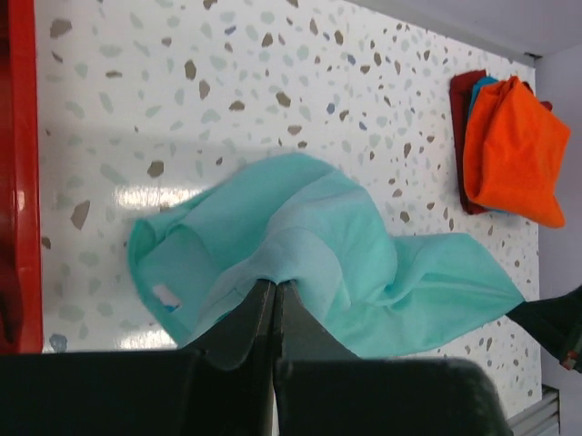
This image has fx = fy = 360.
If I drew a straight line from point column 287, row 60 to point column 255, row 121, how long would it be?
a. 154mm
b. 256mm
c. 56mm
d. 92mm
d.
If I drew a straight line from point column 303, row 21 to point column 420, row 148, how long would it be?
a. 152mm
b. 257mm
b.
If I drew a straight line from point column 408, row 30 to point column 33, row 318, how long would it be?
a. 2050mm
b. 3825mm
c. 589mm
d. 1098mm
c.
